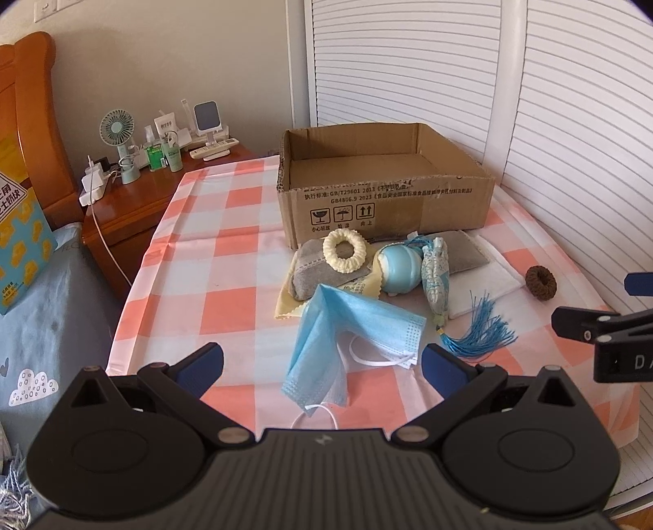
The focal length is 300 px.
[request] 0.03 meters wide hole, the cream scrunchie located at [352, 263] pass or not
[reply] no
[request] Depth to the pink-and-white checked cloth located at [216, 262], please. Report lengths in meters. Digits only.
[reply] 0.344
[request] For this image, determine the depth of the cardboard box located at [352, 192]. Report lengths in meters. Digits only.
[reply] 0.303
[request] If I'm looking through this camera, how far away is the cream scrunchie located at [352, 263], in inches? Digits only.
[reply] 11.2
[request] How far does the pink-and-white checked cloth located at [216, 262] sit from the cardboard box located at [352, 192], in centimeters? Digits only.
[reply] 17.6
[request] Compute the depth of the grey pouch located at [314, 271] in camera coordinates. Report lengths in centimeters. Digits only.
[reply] 29.4
